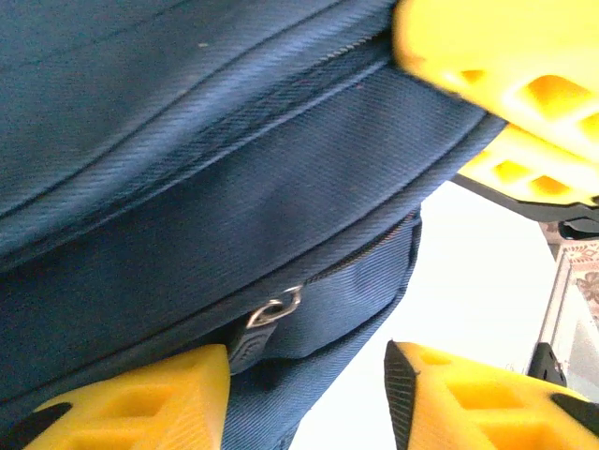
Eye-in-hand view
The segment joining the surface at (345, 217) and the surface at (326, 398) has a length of 19.9 cm.
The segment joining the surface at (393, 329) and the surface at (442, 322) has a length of 7.2 cm.
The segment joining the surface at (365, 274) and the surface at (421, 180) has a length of 3.1 cm.
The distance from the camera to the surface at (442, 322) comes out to 33.4 cm.
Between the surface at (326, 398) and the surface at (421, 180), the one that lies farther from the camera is the surface at (326, 398).
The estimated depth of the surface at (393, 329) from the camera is 29.0 cm.
